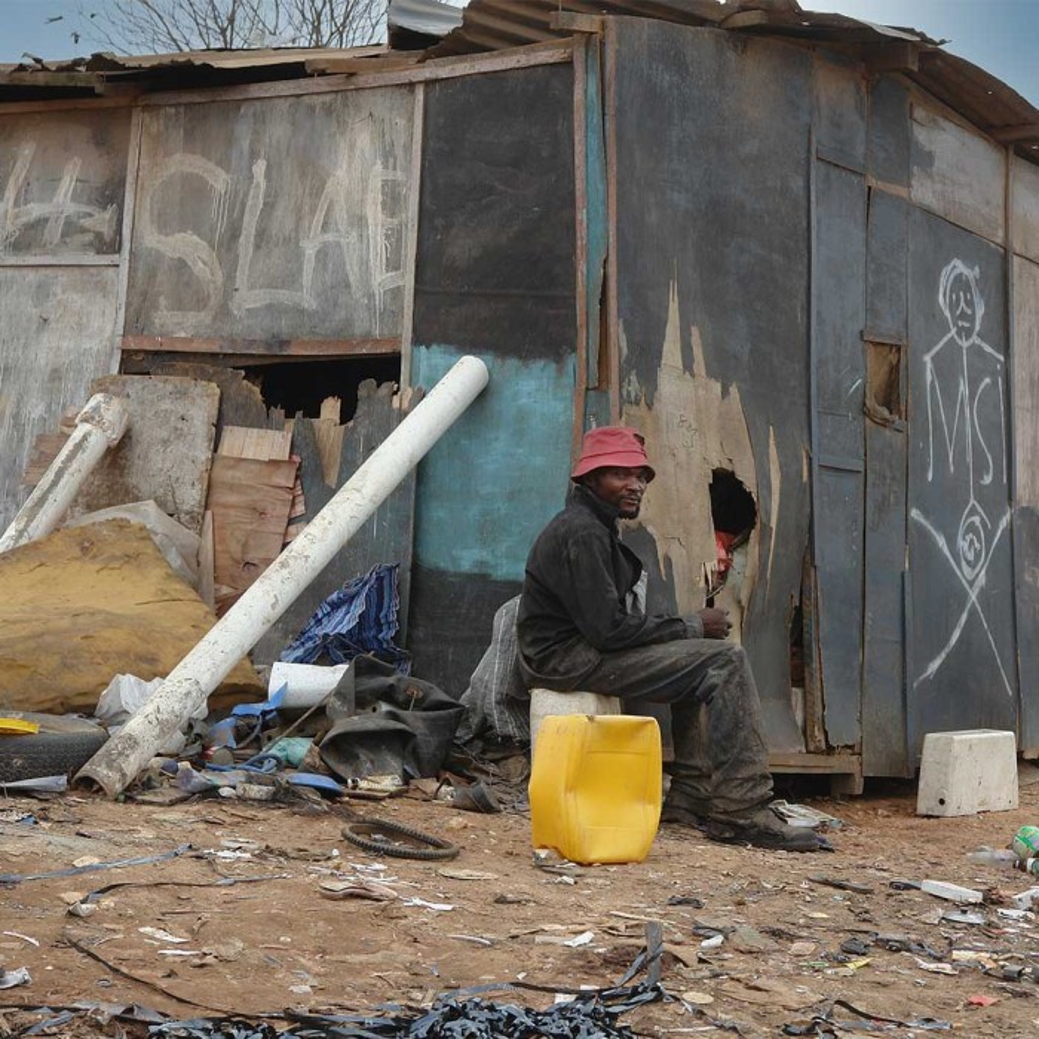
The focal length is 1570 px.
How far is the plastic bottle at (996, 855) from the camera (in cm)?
718.8
